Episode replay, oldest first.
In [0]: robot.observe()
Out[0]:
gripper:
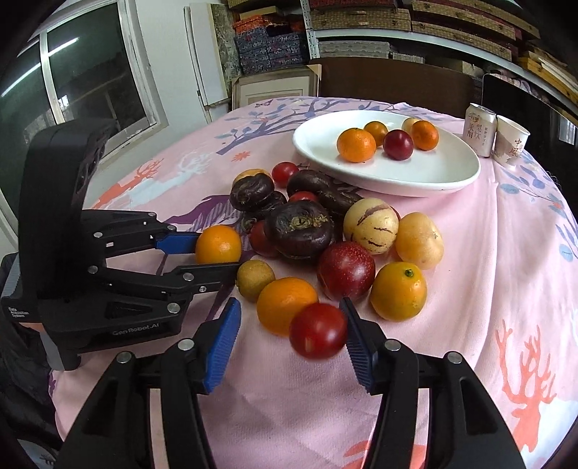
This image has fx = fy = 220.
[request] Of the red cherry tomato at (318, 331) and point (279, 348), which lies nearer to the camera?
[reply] the red cherry tomato at (318, 331)
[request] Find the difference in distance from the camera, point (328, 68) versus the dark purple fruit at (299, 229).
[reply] 77.6cm
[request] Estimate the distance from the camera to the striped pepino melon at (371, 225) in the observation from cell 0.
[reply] 13.6cm
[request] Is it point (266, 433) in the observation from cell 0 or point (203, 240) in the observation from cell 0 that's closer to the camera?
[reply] point (266, 433) in the observation from cell 0
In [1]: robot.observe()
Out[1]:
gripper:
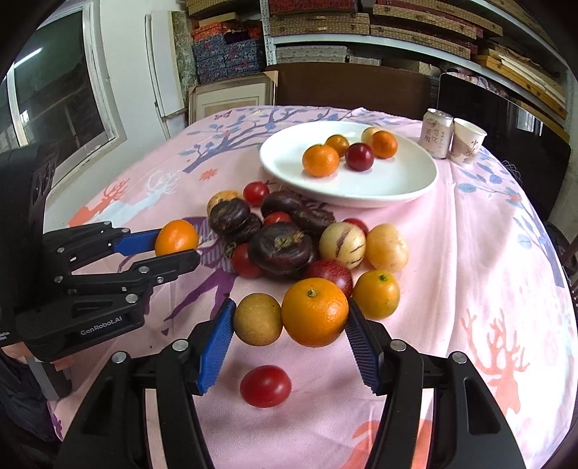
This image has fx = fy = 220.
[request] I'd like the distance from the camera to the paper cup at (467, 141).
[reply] 27.6cm
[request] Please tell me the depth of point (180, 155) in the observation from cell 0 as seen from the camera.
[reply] 38.3cm
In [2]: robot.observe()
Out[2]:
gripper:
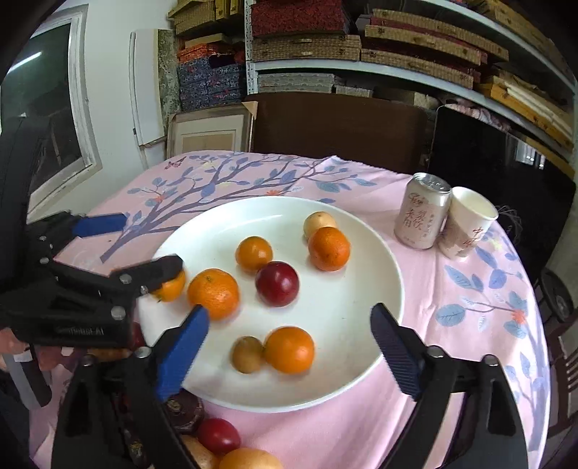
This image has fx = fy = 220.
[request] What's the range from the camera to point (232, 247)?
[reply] 26.6cm
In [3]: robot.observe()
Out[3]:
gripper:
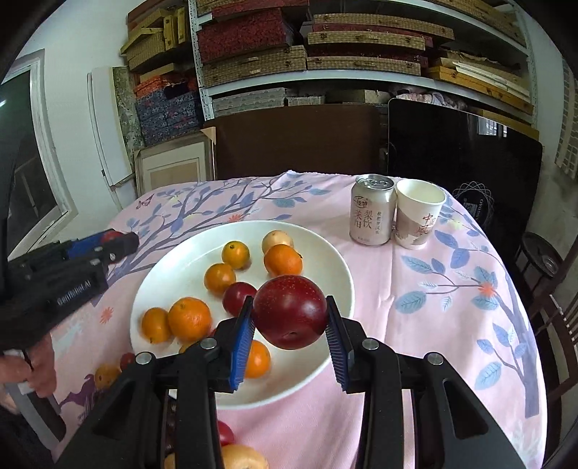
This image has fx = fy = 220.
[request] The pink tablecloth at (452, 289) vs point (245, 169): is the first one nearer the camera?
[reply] yes
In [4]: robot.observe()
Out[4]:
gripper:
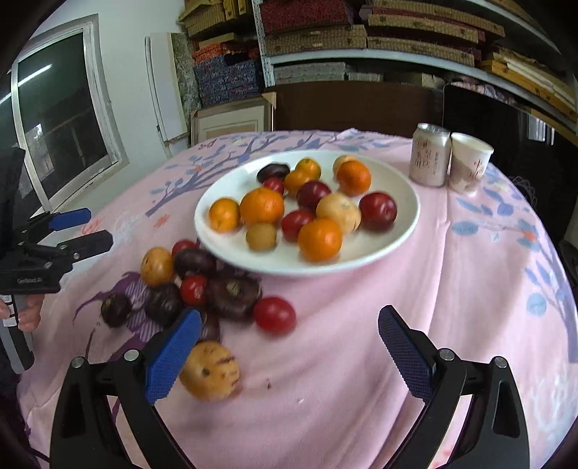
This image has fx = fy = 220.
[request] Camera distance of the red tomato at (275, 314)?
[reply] 14.8cm
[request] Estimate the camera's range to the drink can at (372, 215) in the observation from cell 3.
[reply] 27.6cm
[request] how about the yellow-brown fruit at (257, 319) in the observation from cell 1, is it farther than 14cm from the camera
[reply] no
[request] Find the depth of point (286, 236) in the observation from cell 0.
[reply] 14.2cm
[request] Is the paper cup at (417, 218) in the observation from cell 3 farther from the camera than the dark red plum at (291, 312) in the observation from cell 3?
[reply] yes
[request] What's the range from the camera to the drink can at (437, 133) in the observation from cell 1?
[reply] 30.5cm
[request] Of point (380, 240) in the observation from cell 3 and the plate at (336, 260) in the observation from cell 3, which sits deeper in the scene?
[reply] point (380, 240) in the observation from cell 3
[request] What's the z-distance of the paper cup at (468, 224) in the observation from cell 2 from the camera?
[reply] 20.5cm
